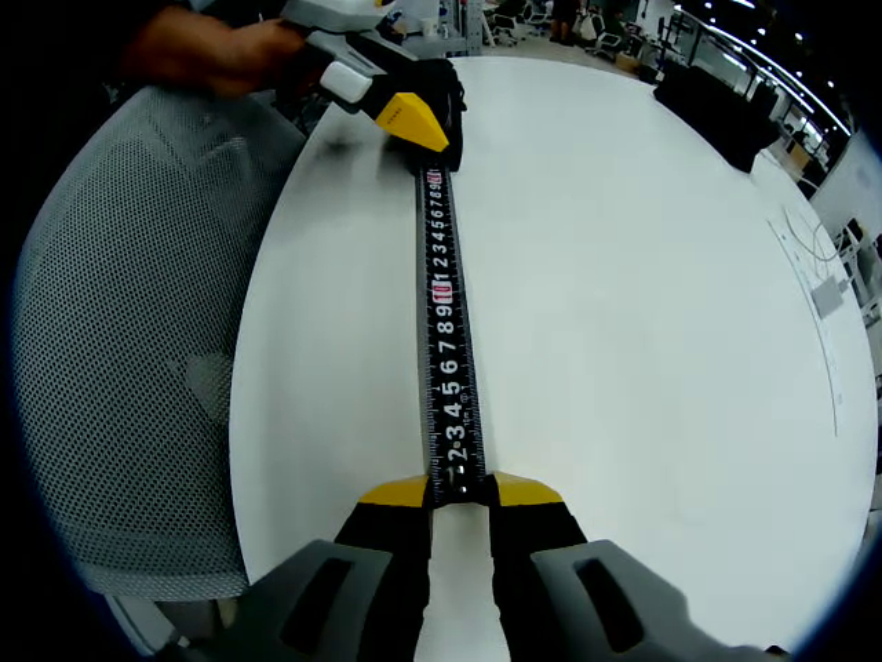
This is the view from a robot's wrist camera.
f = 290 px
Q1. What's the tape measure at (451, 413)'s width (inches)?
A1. It's about 1 inch across.

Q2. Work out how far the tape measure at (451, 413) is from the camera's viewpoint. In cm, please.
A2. That's 12 centimeters.

